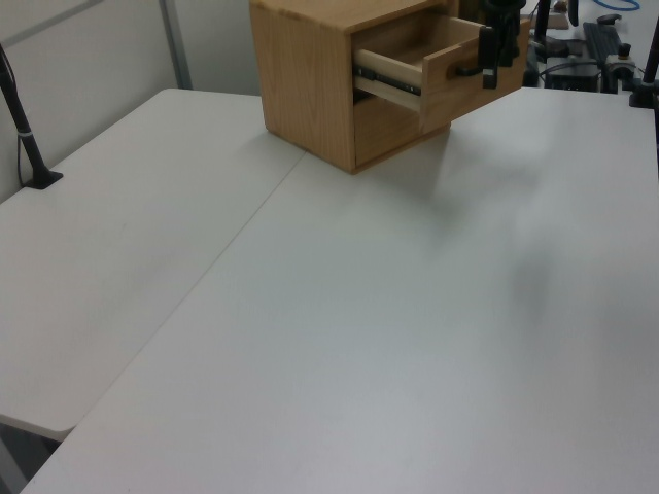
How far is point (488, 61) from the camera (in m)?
0.972
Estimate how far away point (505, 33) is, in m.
0.981
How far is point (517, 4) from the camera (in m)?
0.949
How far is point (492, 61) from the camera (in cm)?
96.6
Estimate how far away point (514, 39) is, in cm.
104.8
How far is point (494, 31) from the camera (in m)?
0.944
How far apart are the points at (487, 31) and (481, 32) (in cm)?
0.9
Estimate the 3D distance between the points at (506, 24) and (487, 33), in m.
0.055
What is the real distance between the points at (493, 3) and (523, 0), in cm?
4.7
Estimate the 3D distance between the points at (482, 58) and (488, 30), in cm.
4.5
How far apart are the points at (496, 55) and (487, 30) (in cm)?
5.0
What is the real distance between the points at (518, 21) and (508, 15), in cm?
6.7
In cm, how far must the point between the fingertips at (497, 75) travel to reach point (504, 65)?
4.3
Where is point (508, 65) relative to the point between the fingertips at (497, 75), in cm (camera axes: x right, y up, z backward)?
2.5, 2.5, -2.6
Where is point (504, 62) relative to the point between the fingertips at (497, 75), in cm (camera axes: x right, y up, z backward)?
1.8, 3.0, -2.6
